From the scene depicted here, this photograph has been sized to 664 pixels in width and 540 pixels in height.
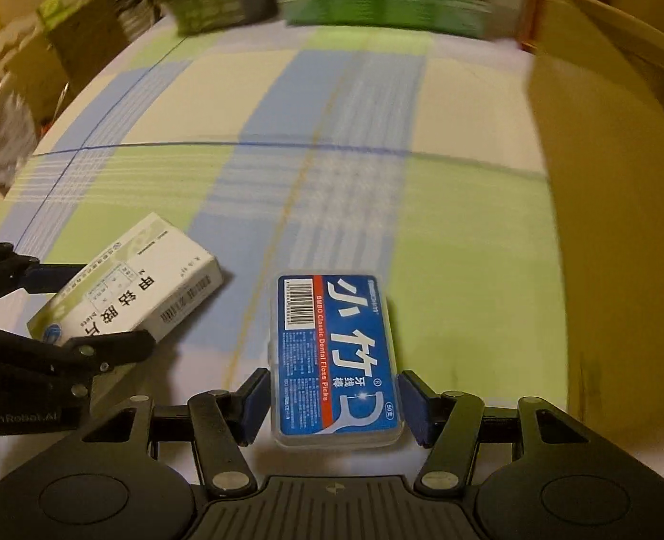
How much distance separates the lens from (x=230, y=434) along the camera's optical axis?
0.074 meters

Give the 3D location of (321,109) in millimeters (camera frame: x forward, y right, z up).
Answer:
(298, -10, 144)

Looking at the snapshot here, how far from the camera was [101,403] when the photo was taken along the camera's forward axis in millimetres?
176

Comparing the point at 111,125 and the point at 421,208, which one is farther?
the point at 111,125

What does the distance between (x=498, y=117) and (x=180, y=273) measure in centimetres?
28.9

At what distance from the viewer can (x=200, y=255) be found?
197 mm

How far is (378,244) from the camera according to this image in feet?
0.729

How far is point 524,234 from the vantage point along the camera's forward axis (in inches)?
8.56

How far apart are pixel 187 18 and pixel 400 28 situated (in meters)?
0.311

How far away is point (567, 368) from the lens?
0.554ft

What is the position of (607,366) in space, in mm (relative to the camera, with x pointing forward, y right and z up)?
(117, 120, -40)

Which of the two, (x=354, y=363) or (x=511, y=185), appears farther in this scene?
(x=511, y=185)

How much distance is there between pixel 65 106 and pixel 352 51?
1028mm

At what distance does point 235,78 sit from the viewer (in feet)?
1.134

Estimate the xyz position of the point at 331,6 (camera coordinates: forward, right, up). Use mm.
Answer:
(369, -1, 339)

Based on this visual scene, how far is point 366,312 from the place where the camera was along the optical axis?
0.143m

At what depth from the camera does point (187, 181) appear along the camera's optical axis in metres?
0.270

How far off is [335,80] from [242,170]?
0.143 m

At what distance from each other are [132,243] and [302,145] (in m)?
0.150

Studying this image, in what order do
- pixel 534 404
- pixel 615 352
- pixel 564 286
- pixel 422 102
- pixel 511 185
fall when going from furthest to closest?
pixel 422 102 → pixel 511 185 → pixel 564 286 → pixel 615 352 → pixel 534 404

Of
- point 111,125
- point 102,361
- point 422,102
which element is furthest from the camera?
point 111,125

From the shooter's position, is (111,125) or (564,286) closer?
(564,286)

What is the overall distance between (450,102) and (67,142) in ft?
1.461
